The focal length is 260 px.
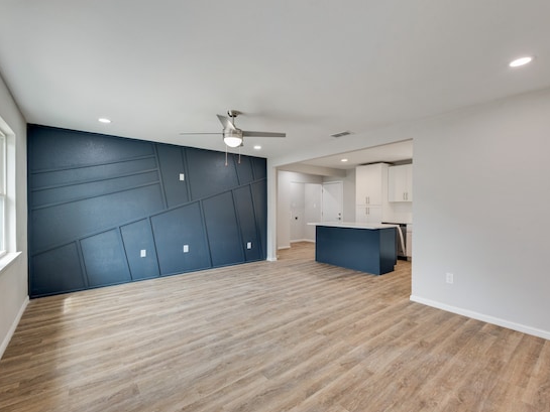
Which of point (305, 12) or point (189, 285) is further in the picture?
point (189, 285)

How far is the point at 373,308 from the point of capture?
3.22 m

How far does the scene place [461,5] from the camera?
1496 millimetres

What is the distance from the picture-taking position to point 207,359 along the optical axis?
7.30ft

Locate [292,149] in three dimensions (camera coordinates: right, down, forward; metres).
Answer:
(0.35, -1.14, 5.32)

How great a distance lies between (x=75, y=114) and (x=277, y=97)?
8.49 ft

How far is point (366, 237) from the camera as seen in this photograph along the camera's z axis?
4.89m

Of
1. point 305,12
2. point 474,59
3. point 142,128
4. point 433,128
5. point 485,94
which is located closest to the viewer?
point 305,12

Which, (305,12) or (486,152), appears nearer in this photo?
(305,12)

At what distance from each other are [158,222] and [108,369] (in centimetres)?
297

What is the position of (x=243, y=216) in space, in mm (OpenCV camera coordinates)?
(-693, 226, 5930)

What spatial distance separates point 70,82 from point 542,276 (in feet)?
16.1

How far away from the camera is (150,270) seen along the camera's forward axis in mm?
4694

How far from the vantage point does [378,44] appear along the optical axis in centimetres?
187

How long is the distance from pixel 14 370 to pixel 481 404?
11.1 ft

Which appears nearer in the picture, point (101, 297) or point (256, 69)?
point (256, 69)

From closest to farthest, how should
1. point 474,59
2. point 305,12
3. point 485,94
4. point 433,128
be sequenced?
1. point 305,12
2. point 474,59
3. point 485,94
4. point 433,128

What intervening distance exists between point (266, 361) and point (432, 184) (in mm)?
2834

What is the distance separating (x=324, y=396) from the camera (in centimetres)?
176

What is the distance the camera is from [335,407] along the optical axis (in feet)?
5.45

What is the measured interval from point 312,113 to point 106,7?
2.24 meters

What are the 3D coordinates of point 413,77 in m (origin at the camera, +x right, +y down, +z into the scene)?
(1.23, -1.15, 2.33)

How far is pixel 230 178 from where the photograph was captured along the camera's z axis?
5700 millimetres
